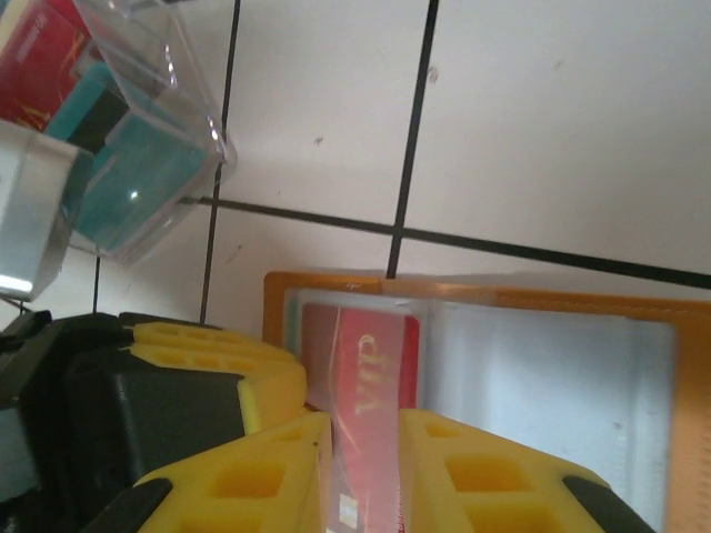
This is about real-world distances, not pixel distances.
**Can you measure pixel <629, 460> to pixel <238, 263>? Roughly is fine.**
Around 16 cm

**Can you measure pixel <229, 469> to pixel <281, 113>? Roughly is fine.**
Around 16 cm

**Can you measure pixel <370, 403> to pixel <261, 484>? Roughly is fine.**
Around 9 cm

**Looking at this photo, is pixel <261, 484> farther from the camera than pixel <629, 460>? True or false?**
False

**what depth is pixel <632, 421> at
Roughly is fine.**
Around 12 cm

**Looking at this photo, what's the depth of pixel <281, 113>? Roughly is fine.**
Around 19 cm

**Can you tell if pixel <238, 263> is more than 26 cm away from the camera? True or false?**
False

